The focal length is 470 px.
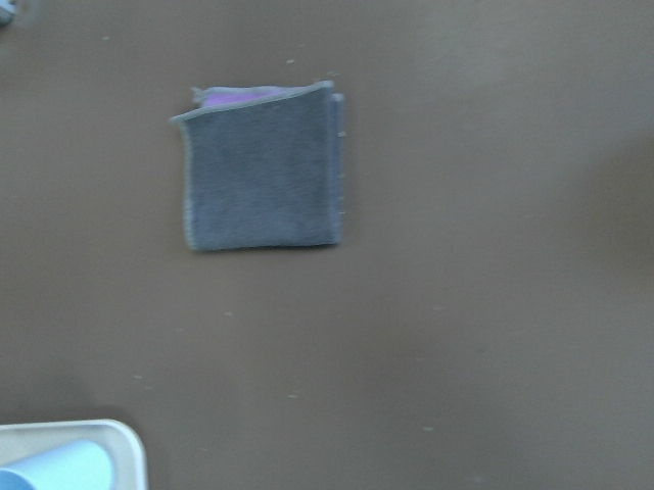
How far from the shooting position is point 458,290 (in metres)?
0.349

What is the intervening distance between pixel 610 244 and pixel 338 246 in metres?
0.193

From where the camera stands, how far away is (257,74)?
1.263 ft

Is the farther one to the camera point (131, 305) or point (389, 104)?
point (131, 305)

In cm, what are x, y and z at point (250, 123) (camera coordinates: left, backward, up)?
(6.2, -37.7, 9.6)

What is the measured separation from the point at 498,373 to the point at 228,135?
10.81 inches

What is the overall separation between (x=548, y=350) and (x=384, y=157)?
7.24 inches

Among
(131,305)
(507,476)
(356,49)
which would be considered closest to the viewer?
(507,476)

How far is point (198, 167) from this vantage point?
38.4cm

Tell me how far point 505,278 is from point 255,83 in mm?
247

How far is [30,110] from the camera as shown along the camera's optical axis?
0.426 m

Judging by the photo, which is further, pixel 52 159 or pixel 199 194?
pixel 52 159

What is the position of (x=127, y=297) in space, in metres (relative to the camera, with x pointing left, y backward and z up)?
(0.170, -0.401, -0.046)

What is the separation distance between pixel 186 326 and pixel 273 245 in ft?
0.332

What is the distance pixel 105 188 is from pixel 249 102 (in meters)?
0.148

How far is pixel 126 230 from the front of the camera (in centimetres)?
40.3

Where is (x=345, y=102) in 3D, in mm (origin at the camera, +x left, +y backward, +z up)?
(-14, -370, 111)

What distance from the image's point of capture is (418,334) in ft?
1.160

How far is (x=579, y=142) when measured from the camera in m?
0.337

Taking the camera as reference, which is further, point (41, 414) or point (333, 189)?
point (41, 414)

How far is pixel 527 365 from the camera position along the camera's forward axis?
338mm

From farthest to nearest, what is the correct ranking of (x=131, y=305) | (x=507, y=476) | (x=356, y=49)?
1. (x=131, y=305)
2. (x=356, y=49)
3. (x=507, y=476)

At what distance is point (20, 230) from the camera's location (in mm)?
423
